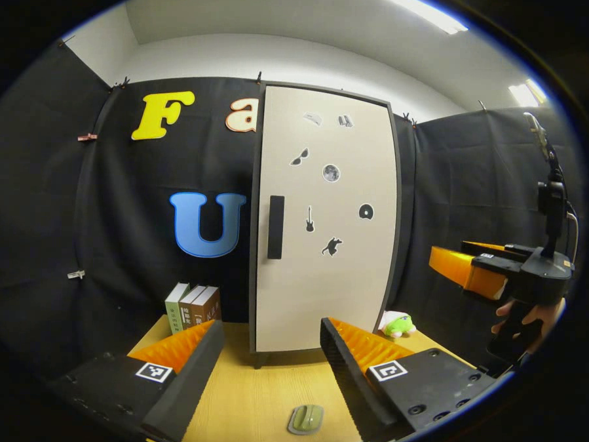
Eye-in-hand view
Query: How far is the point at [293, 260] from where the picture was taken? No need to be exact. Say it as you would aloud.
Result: Four hundred eighty-two millimetres
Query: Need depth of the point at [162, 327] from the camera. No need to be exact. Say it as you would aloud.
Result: Six hundred twenty-three millimetres
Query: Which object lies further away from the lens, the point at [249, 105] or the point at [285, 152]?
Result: The point at [249, 105]
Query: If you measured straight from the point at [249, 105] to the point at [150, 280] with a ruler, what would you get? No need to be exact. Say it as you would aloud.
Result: One thousand sixty-five millimetres
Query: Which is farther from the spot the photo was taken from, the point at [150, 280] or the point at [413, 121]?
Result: The point at [413, 121]
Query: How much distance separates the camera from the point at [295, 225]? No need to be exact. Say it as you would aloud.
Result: Four hundred seventy-eight millimetres
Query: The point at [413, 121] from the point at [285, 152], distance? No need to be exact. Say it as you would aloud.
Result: One thousand two hundred eighty-five millimetres
